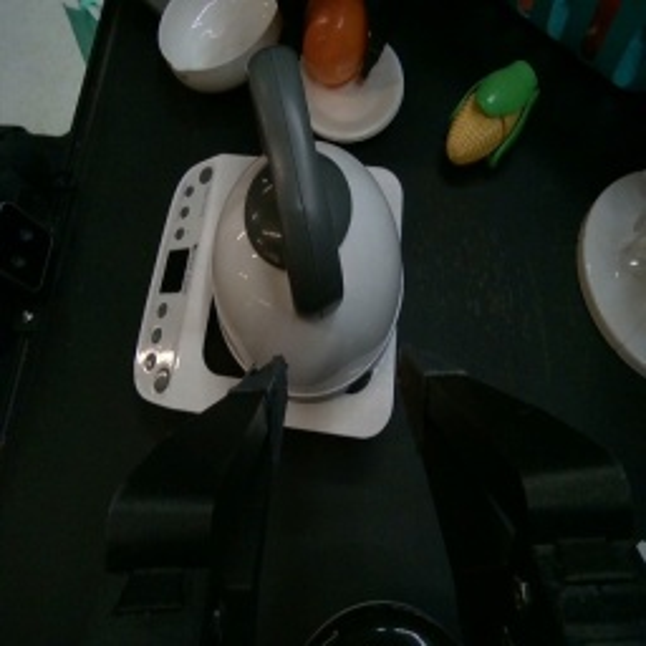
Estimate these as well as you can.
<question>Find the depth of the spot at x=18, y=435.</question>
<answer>Approximately 29.2 centimeters.</answer>
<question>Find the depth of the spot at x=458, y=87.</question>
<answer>Approximately 34.8 centimeters.</answer>
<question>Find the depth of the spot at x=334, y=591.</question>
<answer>Approximately 23.8 centimeters.</answer>
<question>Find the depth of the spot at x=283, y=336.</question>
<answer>Approximately 21.1 centimeters.</answer>
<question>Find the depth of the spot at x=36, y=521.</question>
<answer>Approximately 27.1 centimeters.</answer>
